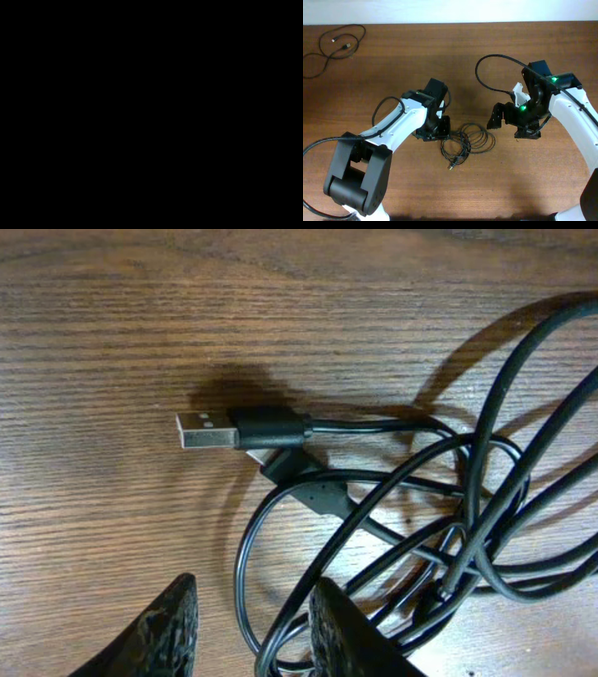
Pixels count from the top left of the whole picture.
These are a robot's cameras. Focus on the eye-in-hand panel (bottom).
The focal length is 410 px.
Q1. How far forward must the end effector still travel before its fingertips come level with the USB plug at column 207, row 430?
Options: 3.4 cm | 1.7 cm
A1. 1.7 cm

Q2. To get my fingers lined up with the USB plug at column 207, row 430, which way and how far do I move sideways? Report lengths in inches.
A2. left by 0.5 in

